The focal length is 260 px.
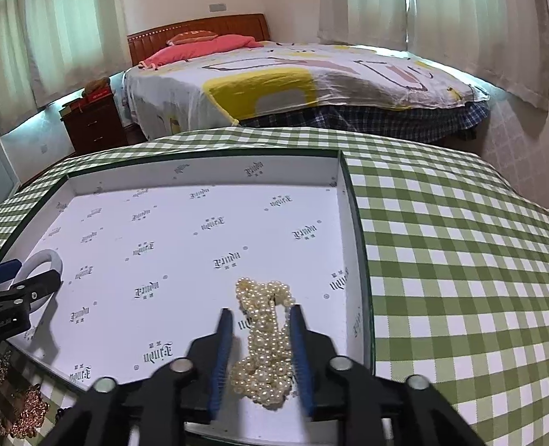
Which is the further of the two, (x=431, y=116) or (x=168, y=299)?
(x=431, y=116)

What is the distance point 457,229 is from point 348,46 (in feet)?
6.063

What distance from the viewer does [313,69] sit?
45.8 cm

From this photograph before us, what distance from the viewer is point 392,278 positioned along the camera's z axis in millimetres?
155

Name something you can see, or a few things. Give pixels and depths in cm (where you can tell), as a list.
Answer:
- bunched pearl bracelet [266,342]
- tray floor [184,250]: 18.1 cm
- green-and-white checked tablecloth [458,279]: 14.8 cm

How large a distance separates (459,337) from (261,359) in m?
0.121

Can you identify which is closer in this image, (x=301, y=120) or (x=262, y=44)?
(x=301, y=120)

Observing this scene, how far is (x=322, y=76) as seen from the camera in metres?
0.461

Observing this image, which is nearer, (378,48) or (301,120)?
(301,120)

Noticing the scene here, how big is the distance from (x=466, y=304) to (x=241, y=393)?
0.153m

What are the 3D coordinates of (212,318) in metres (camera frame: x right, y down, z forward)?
(-0.036, 0.055, 0.138)

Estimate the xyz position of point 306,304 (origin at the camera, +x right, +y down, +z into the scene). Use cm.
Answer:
(1.9, 4.7, 14.2)

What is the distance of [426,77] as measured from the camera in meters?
0.800

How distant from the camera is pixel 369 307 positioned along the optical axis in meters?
0.102

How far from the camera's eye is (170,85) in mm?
514

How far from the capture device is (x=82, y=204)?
0.816ft

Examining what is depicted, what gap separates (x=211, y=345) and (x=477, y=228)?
0.241 m

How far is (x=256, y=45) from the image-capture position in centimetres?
177.1
